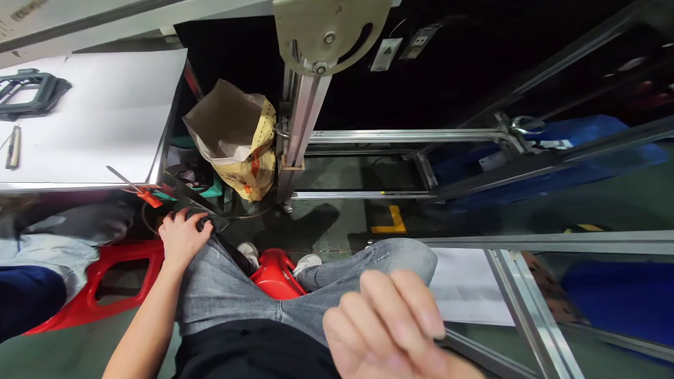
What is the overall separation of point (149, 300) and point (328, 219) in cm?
93.8

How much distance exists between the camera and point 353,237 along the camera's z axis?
1.154m

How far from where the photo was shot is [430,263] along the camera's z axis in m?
0.495

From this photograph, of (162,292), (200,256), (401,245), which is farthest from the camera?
(401,245)

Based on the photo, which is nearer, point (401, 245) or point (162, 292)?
point (162, 292)

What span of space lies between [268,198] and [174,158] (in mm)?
605

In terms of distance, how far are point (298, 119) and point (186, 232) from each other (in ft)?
1.216

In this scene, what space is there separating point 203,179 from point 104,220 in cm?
43.8

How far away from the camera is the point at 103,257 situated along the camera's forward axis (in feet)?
1.548

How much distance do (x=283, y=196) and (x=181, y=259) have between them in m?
0.563

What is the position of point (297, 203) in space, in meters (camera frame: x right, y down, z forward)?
(-0.218, 0.108, 1.111)

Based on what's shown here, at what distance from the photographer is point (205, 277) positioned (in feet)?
1.061

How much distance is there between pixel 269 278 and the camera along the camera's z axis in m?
0.493

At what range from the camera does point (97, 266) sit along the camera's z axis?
431 millimetres

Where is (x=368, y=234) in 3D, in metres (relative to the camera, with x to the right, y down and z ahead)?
(0.157, 0.329, 1.190)

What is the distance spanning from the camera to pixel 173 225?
32.7 cm

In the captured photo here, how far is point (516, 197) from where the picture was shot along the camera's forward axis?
4.744 ft

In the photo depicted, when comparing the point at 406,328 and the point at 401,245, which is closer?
the point at 406,328

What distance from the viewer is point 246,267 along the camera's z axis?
1.900 ft

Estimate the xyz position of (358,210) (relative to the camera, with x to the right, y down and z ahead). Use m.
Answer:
(0.109, 0.158, 1.209)

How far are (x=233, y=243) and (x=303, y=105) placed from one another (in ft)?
3.254

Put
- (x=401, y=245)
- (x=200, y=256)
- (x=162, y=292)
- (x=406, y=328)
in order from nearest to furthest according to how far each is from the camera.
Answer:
(x=406, y=328)
(x=162, y=292)
(x=200, y=256)
(x=401, y=245)
